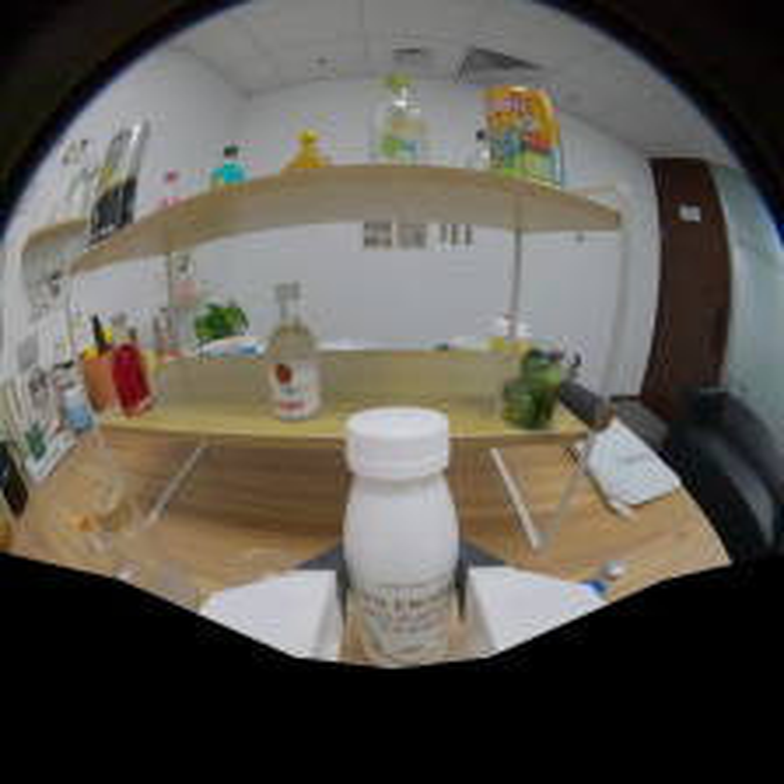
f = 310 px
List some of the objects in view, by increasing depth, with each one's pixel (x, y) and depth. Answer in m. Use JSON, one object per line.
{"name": "clear glass liquor bottle", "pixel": [292, 351], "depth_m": 0.194}
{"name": "clear bottle with green cap", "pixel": [229, 173], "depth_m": 0.222}
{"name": "glass bottle with cork", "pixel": [309, 155], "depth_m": 0.225}
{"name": "wooden two-tier shelf", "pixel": [225, 400], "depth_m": 0.249}
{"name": "white notebook", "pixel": [624, 467], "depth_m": 0.363}
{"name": "green potted plant", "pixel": [222, 320], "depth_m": 1.268}

